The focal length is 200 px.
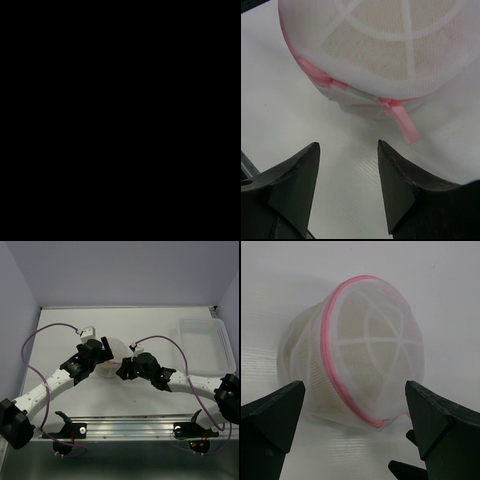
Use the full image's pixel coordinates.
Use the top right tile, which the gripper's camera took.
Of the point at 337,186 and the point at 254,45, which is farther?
the point at 254,45

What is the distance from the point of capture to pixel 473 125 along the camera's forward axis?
0.668 ft

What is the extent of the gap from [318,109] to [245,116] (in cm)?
18.0

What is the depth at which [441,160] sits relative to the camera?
0.693ft

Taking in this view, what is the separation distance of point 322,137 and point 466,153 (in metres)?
0.182

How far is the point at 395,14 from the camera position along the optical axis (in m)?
0.131

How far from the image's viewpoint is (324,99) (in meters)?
0.293

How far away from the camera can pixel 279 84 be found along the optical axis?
343 millimetres

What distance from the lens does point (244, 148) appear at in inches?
14.40

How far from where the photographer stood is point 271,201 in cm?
6.3

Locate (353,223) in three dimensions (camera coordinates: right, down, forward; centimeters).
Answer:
(-0.9, 13.1, 24.4)

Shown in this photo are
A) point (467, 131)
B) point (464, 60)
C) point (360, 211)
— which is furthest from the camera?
point (360, 211)

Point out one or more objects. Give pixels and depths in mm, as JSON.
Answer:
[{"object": "laundry bag", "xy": [394, 49], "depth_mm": 136}]

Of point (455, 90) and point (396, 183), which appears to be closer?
point (396, 183)

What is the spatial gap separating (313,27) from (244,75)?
332mm

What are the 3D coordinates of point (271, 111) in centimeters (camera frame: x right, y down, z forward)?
(-15.6, -1.4, 34.2)

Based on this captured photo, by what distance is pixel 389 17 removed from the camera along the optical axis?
132 millimetres
